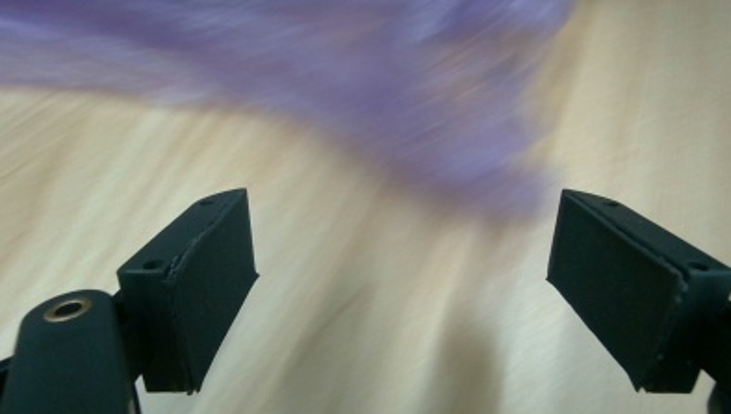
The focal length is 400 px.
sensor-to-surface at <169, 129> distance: 6.3 in
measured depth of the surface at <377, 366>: 4.6 in
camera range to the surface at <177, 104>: 6.6 in
